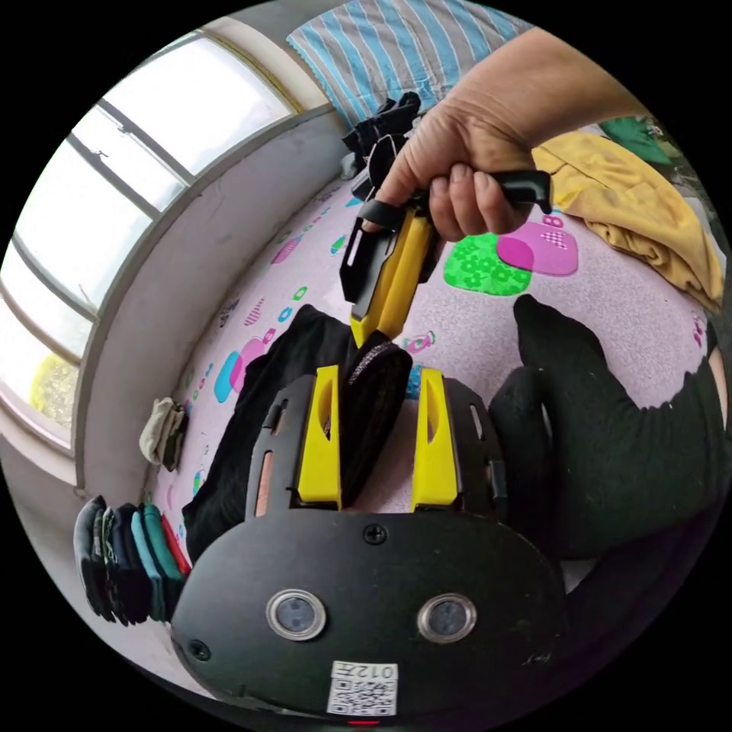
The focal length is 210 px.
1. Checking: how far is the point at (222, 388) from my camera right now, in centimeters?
Estimated at 54.3 centimeters.
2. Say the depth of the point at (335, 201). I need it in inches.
30.3 inches, roughly.
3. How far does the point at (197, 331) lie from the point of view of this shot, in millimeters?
Looks like 877 millimeters.
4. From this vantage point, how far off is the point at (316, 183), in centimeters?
The camera is 96.2 centimeters from the point at (316, 183).
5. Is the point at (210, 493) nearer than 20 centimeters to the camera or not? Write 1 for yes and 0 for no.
0
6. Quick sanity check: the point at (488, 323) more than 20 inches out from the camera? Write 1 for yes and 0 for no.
0
